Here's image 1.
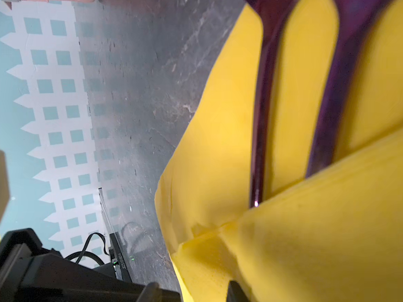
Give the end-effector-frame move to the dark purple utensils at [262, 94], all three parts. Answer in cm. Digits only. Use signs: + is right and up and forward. 2.0, 7.5, 0.4
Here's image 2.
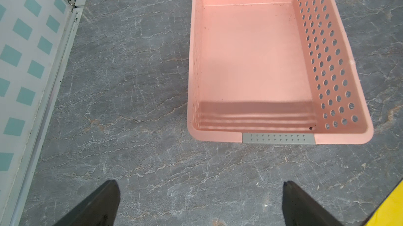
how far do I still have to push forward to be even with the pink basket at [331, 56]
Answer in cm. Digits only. 17.9
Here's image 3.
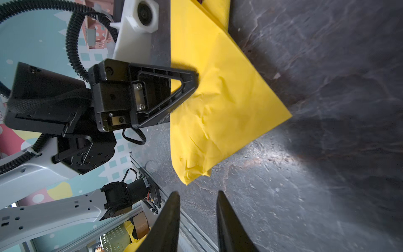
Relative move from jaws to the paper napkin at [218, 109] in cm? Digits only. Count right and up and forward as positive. 1.7, 4.6, 3.8
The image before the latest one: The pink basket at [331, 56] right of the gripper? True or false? True
